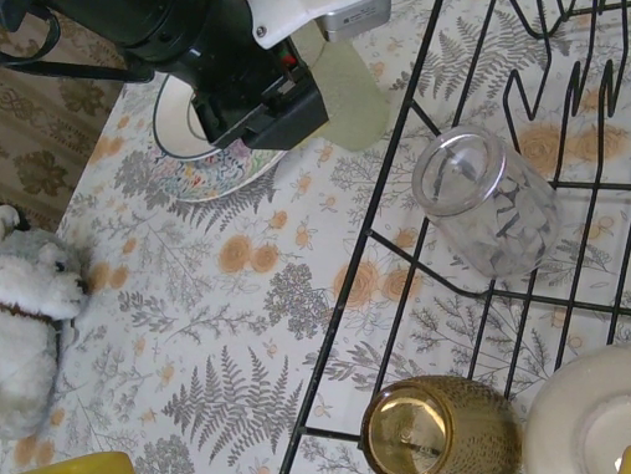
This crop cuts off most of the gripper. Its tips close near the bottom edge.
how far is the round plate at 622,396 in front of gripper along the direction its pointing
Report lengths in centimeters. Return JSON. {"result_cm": 9}
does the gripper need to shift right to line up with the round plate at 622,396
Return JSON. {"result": true}
